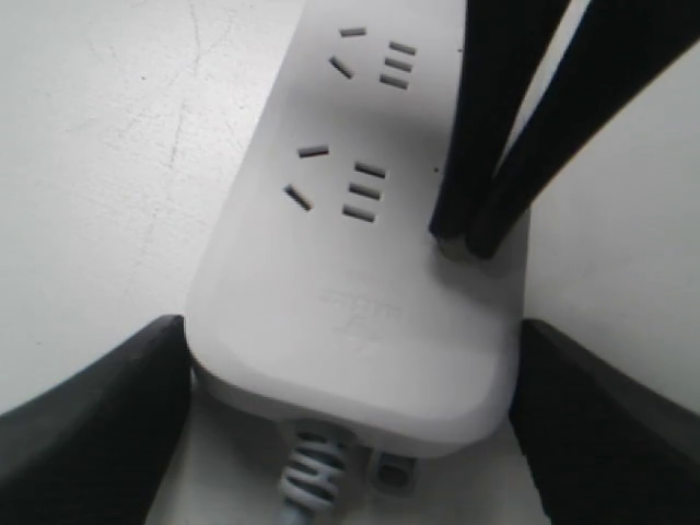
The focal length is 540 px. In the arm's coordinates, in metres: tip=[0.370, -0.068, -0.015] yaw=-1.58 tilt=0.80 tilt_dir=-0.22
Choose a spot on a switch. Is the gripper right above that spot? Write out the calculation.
Switch: pixel (451, 251)
Where the gripper would land: (355, 381)
Gap right in the picture ≈ 0.015 m
Gap up in the picture ≈ 0.022 m
Picture right, in the arm's axes = (cos(yaw), sin(yaw)) = (cos(-1.58), sin(-1.58)) = (-0.009, -1.000)
Picture up, in the arm's axes = (-sin(yaw), cos(yaw)) = (1.000, -0.009)
Move = gap right × picture right + gap up × picture up = 0.015 × (-0.009, -1.000) + 0.022 × (1.000, -0.009) = (0.022, -0.015) m
New position = tip + move = (0.370, -0.068) + (0.022, -0.015) = (0.392, -0.083) m
Distance to move = √(0.022² + (-0.015)²) = 0.027 m
Lined up (within 0.02 m)? 0.027 ≥ 0.02, so no
